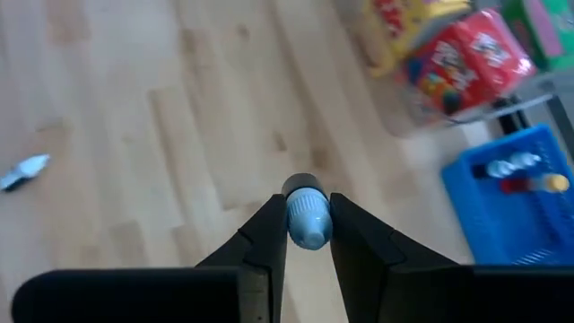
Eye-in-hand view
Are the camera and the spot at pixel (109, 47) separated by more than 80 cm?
No.
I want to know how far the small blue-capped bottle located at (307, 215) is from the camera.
Roughly 9.2 cm.
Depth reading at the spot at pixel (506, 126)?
36.7 cm.
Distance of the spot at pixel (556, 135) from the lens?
The depth is 37.5 cm.
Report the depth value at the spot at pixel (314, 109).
That's 34.9 cm.
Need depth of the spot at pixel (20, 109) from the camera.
About 31.4 cm from the camera.
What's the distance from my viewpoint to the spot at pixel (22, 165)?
The spot at pixel (22, 165) sits about 29.0 cm away.
